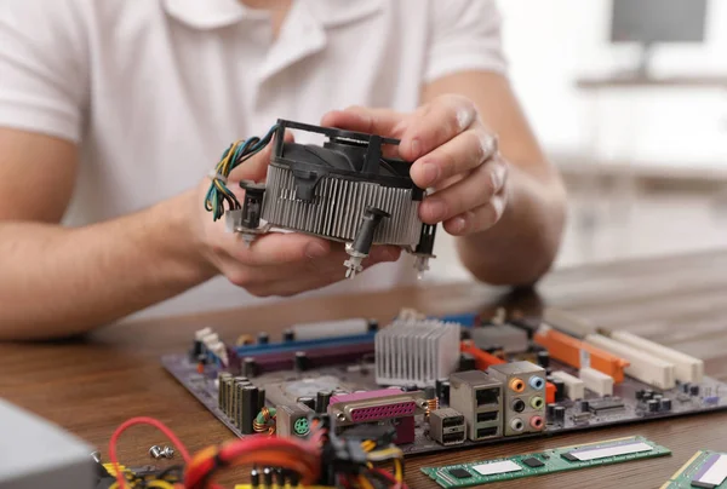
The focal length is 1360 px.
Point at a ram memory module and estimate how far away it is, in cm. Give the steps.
Position in the image: (545, 461)
Edges: (431, 478), (667, 449)
Span in pixels = √((667 - 431)² + (478 - 449)²) = 238 px
Physical span ≈ 11.5 cm
Depth = focal length · physical span / span in pixels = 1360 · 11.5 / 238 = 65.7 cm
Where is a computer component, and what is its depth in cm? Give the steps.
Position in the image: (331, 193)
Edges: (217, 168), (435, 226)
Span in pixels = √((435 - 217)² + (226 - 168)²) = 226 px
Physical span ≈ 11.3 cm
Depth = focal length · physical span / span in pixels = 1360 · 11.3 / 226 = 68.0 cm
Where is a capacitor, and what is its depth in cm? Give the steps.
Position in the image: (248, 408)
Edges: (246, 433), (251, 385)
Span in pixels = √((251 - 246)² + (433 - 385)²) = 48 px
Physical span ≈ 2.4 cm
Depth = focal length · physical span / span in pixels = 1360 · 2.4 / 48 = 68.0 cm
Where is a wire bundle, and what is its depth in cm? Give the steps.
Position in the image: (225, 171)
Edges: (209, 211), (275, 125)
Span in pixels = √((275 - 209)² + (211 - 125)²) = 108 px
Physical span ≈ 5.8 cm
Depth = focal length · physical span / span in pixels = 1360 · 5.8 / 108 = 73.0 cm
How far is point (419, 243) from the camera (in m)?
0.719
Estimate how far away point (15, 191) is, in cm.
93.5
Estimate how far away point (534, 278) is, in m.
1.071
